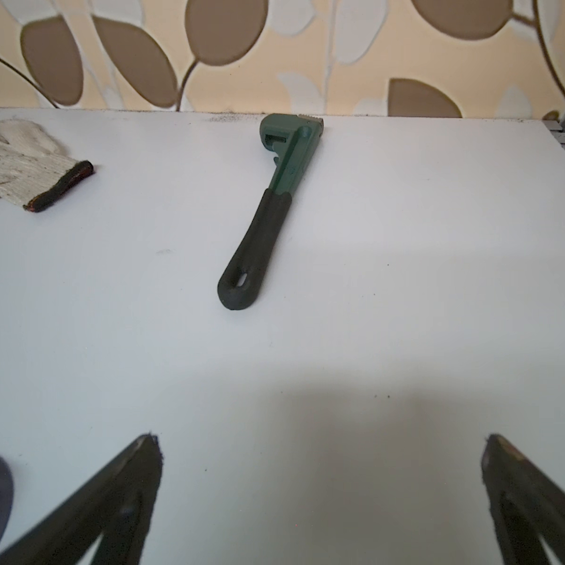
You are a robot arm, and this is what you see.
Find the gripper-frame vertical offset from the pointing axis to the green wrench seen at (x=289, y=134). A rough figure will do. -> You'd move 7 cm up.
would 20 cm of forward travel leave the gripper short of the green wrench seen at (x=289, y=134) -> yes
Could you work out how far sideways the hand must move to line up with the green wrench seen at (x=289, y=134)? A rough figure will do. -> Looks like 3 cm left.
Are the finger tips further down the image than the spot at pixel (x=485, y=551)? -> No.
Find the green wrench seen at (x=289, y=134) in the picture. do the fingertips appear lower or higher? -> The fingertips are lower in the picture.
